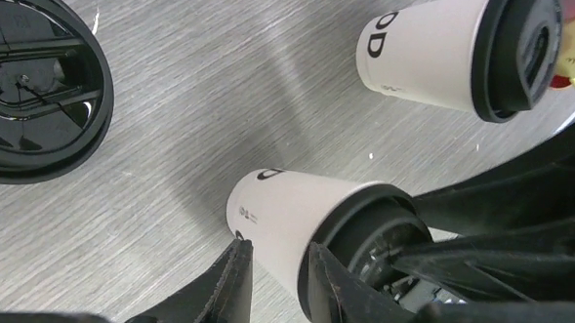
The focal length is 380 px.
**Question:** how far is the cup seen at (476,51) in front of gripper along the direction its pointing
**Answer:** about 124 mm

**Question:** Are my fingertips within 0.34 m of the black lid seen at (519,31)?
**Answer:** yep

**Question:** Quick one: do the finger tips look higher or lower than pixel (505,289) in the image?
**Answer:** higher

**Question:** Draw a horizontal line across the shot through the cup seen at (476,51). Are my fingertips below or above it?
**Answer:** below

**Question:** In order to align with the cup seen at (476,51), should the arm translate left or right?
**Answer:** right

